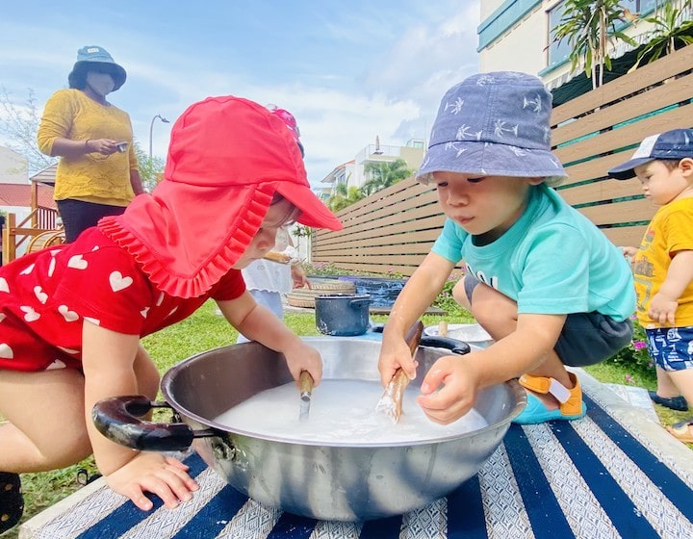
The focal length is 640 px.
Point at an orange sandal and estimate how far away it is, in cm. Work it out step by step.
Location: (558, 394)
Opposite edges: (527, 401), (581, 398)
Apparent size = sqrt((581 - 527)**2 + (401 - 398)**2) = 54 px
True size ~ 8.3 cm
Distance from the camera = focal length * true size / apparent size = 640 * 8.3 / 54 = 98.4 cm
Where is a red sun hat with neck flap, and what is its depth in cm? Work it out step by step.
Location: (214, 194)
Opposite edges: (142, 269), (285, 125)
Apparent size = sqrt((285 - 142)**2 + (269 - 125)**2) = 203 px
True size ~ 24.7 cm
Distance from the camera = focal length * true size / apparent size = 640 * 24.7 / 203 = 77.9 cm
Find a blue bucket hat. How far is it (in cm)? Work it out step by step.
Location: (494, 129)
Opposite edges: (430, 139), (550, 123)
Apparent size = sqrt((550 - 430)**2 + (139 - 123)**2) = 121 px
True size ~ 16.1 cm
Distance from the camera = focal length * true size / apparent size = 640 * 16.1 / 121 = 85.2 cm
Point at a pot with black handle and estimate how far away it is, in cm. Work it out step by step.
Location: (308, 460)
Opposite edges: (96, 410), (493, 449)
Apparent size = sqrt((493 - 96)**2 + (449 - 410)**2) = 399 px
True size ~ 38.4 cm
Distance from the camera = focal length * true size / apparent size = 640 * 38.4 / 399 = 61.6 cm
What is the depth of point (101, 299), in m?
0.769
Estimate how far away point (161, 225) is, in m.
0.800
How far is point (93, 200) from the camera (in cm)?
173.9
